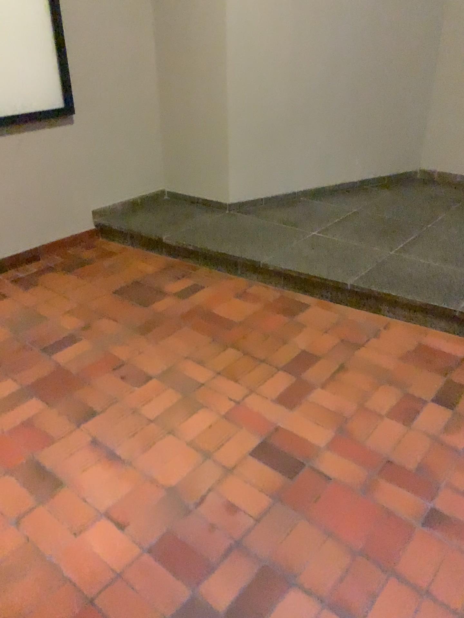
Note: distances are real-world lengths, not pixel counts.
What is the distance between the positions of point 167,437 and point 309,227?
2013 millimetres

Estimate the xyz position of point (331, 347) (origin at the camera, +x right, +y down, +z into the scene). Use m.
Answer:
(0.49, 0.22, 2.50)

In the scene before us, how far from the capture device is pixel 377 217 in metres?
3.65

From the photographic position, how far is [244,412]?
2.11 metres

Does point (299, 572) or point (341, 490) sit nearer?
point (299, 572)

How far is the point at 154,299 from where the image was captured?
294 cm

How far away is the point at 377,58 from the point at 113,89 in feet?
6.50

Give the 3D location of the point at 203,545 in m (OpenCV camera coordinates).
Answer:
(-0.09, 0.75, 1.57)

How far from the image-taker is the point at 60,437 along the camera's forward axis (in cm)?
199

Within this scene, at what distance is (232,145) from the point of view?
364cm

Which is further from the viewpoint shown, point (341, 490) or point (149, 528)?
point (341, 490)

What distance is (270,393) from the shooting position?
2.22 meters

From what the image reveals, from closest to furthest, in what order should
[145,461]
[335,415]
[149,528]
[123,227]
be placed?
[149,528], [145,461], [335,415], [123,227]

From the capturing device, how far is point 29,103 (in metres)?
3.08

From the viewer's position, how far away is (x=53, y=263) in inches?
132

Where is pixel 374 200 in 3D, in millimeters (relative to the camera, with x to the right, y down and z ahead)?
(1115, -792, 3986)

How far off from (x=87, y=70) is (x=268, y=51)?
3.96 feet

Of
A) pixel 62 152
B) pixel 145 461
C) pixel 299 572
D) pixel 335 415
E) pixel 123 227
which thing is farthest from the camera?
pixel 123 227

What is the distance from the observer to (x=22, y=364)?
2.40 metres

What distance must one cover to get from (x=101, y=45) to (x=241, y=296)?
1.90 m

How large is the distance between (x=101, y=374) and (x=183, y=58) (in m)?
2.38

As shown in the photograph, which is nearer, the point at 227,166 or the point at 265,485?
the point at 265,485

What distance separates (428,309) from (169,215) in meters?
1.96
